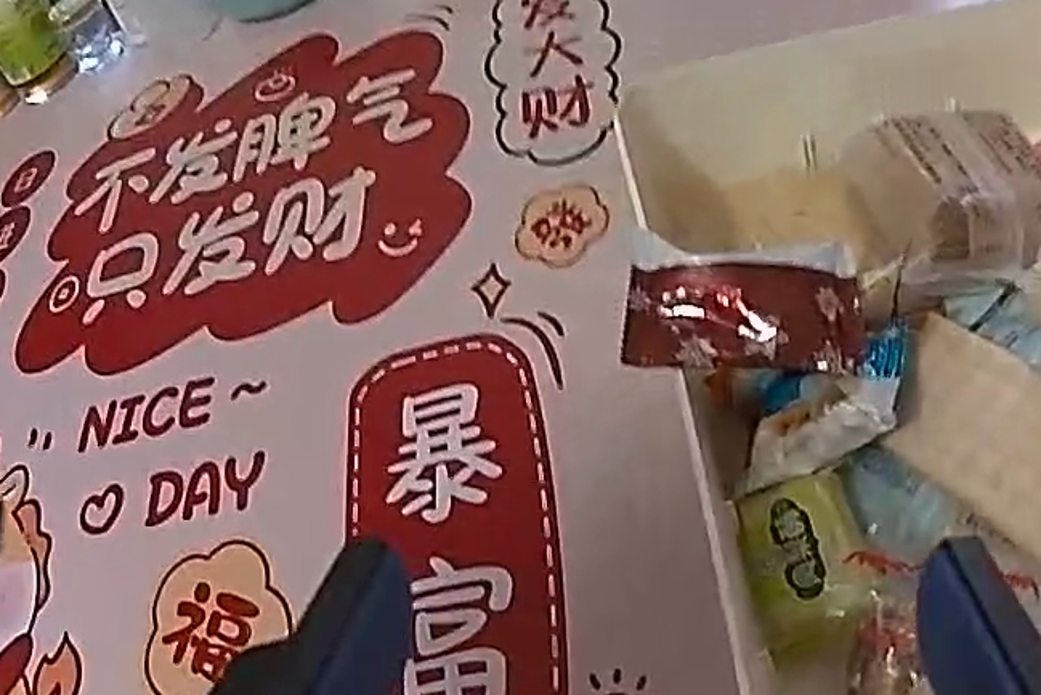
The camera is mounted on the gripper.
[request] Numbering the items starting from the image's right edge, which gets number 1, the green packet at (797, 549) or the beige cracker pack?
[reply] the beige cracker pack
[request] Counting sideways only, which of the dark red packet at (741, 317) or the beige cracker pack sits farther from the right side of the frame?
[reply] the dark red packet
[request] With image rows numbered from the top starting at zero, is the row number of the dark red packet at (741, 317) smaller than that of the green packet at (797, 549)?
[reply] yes
